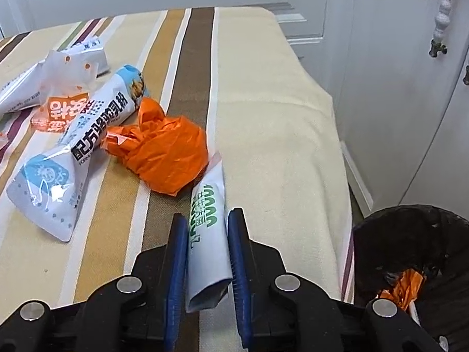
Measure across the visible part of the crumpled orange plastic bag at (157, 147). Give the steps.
Physical size ~ 4.0 cm
Edge pixels: (135, 173), (183, 117)
Size in pixels = sqrt((183 - 135)**2 + (173 - 117)**2) = 74 px
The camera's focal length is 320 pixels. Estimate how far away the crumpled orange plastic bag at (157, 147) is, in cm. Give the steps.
Distance from the camera = focal length * physical size / size in pixels = 320 * 4.0 / 74 = 17.3 cm
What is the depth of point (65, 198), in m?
0.163
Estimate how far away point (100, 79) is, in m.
0.280
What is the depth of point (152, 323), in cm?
6.8
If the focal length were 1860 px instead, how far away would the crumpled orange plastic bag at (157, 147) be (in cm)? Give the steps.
Distance from the camera = focal length * physical size / size in pixels = 1860 * 4.0 / 74 = 100.5 cm
